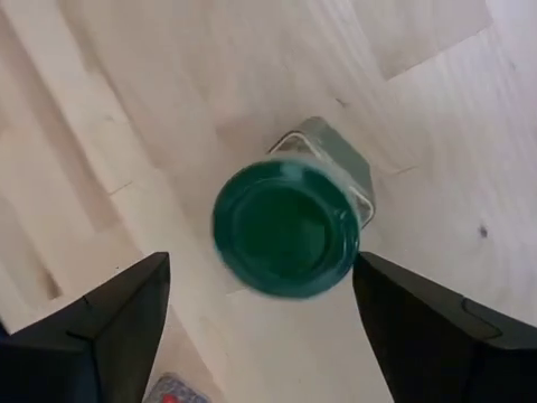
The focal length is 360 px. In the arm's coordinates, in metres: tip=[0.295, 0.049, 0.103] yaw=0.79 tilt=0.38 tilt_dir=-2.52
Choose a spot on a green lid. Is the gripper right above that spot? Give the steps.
Green lid: pixel (286, 227)
Spot straight below the gripper: (261, 263)
Gap right in the picture ≈ 0.006 m
Gap up in the picture ≈ 0.012 m
Picture right, in the arm's axes = (cos(yaw), sin(yaw)) = (cos(0.79), sin(0.79)) = (0.704, 0.710)
Picture up, in the arm's axes = (-sin(yaw), cos(yaw)) = (-0.710, 0.704)
Move = gap right · picture right + gap up · picture up = 0.006 · (0.704, 0.710) + 0.012 · (-0.710, 0.704) = (-0.004, 0.013) m
Target = tip + move = (0.295, 0.049) + (-0.004, 0.013) = (0.291, 0.062) m
Distance to move = √((-0.004)² + 0.013²) = 0.014 m
Lined up (within 0.02 m)? 0.014 < 0.02, so yes
